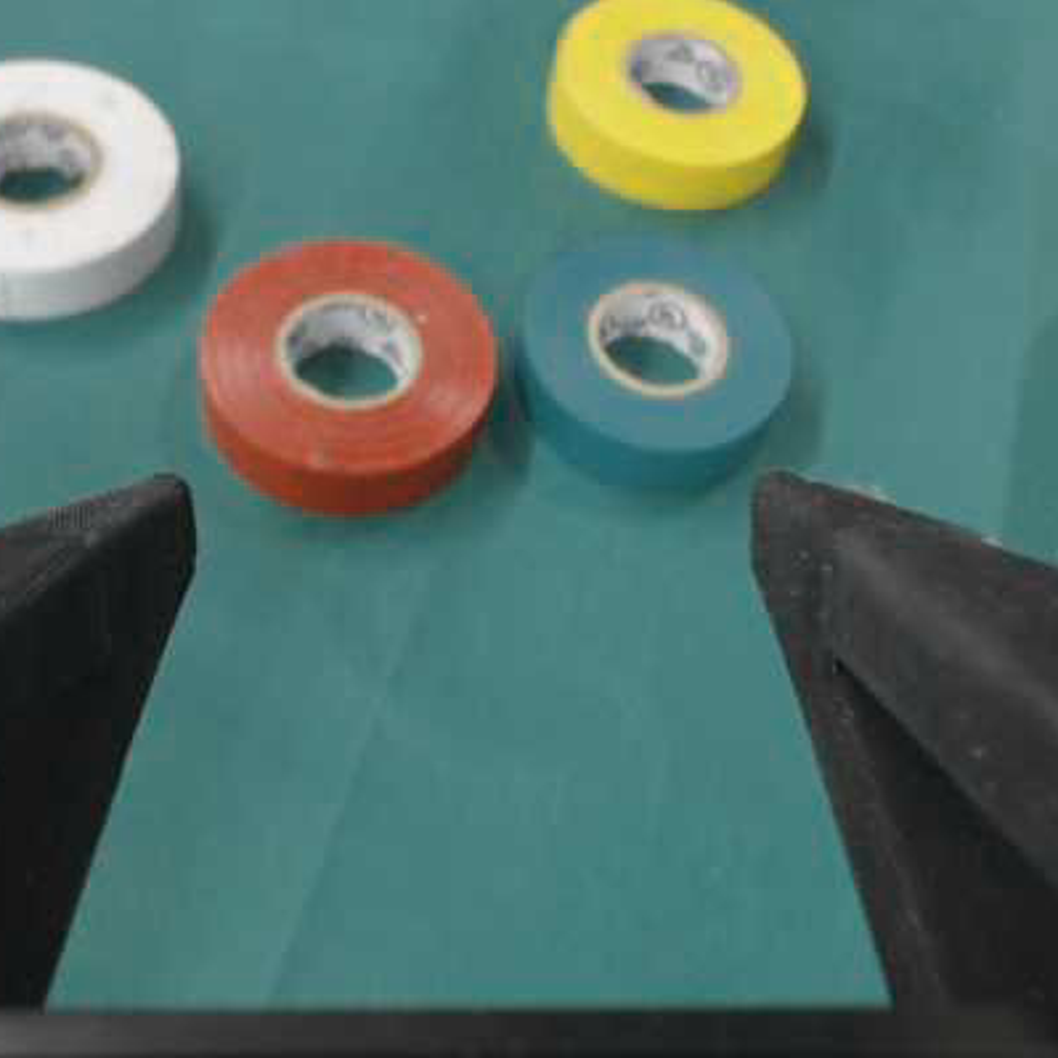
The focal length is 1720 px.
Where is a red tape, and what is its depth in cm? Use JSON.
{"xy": [351, 454], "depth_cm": 40.0}
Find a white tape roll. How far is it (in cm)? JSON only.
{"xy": [27, 176], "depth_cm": 45.7}
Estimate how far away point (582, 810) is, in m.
0.376
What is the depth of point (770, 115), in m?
0.483
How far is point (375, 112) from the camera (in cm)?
48.6
